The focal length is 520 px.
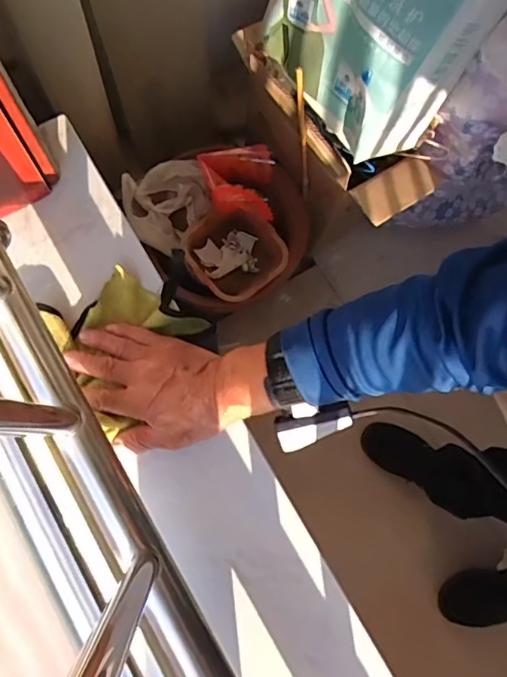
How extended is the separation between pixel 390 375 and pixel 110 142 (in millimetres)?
942

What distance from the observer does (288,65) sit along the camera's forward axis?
2.969ft

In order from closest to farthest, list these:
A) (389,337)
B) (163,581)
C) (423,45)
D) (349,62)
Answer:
(389,337) → (163,581) → (423,45) → (349,62)

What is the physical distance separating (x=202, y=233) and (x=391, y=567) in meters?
2.08

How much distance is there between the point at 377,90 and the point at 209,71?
2.449 feet

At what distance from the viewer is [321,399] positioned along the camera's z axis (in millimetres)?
444

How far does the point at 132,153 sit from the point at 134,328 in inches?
32.10

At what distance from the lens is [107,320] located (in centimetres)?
52.4

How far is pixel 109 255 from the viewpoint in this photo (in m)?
0.54

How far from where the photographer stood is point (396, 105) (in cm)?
74.9

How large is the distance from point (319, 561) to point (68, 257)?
391mm

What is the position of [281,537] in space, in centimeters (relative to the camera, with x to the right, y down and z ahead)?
(2.6, 18.8, 51.2)

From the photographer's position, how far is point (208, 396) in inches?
18.45

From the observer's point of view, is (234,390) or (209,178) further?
(209,178)

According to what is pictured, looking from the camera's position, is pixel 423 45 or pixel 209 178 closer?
pixel 423 45

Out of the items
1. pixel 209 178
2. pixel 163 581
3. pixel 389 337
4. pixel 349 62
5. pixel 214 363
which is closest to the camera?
pixel 389 337

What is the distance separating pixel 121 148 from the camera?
3.787ft

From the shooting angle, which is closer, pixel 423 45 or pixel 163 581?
pixel 163 581

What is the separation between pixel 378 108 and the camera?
0.76 meters

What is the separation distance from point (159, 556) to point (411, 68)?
668 mm

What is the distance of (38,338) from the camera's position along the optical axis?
448 mm

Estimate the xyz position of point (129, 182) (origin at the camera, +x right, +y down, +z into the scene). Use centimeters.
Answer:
(-24.2, -30.3, 98.3)

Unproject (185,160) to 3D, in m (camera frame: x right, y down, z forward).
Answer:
(-0.142, -0.371, 1.057)
